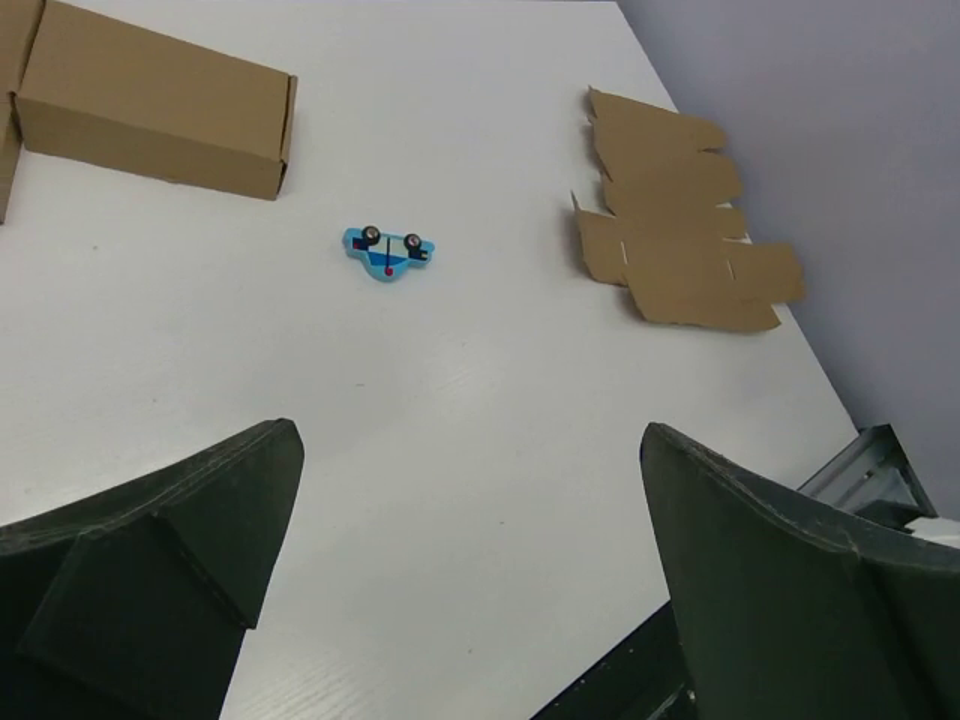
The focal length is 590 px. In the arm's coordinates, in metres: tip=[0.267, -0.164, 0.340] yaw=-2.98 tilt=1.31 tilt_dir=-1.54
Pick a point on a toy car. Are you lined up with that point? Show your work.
Toy car: at (390, 249)
Going straight down, the gripper lands at: (284, 539)
Gap right in the picture: about 0.055 m
Gap up in the picture: about 0.248 m
Picture right, in the arm's axes = (cos(yaw), sin(yaw)) = (cos(-2.98), sin(-2.98)) = (-0.987, -0.161)
Picture up, in the arm's axes = (-sin(yaw), cos(yaw)) = (0.161, -0.987)
Move = gap right * picture right + gap up * picture up = 0.055 * (-0.987, -0.161) + 0.248 * (0.161, -0.987) = (-0.014, -0.254) m
New position = tip + move = (0.267, -0.164) + (-0.014, -0.254) = (0.253, -0.418) m
Distance to move = sqrt((-0.014)^2 + (-0.254)^2) = 0.254 m
Lined up (within 0.02 m)? 0.254 >= 0.02, so no
